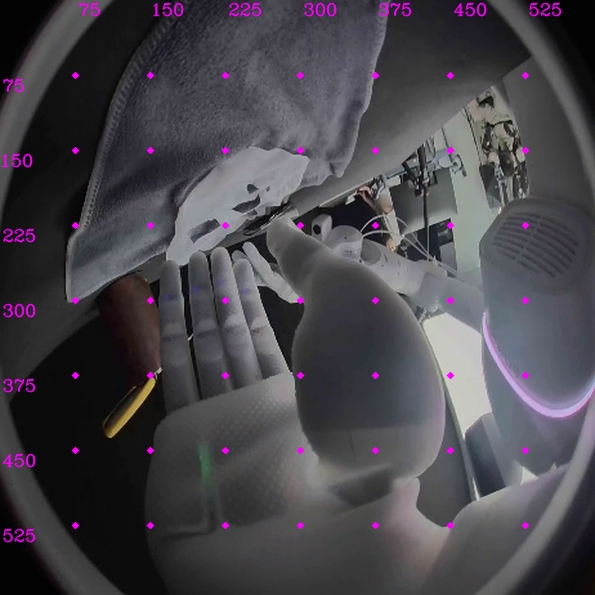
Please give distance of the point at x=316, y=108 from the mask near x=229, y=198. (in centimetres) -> 12.7 centimetres
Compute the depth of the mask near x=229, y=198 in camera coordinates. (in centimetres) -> 18.0 centimetres
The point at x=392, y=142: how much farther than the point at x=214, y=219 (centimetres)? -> 3.4 centimetres
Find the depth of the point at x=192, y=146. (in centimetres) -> 7.5 centimetres
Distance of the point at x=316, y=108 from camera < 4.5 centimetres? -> no
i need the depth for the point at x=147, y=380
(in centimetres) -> 16.7 centimetres
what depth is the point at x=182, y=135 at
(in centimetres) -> 6.4 centimetres
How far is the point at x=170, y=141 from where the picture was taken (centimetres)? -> 6.2 centimetres
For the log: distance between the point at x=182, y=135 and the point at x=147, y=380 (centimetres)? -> 23.2 centimetres
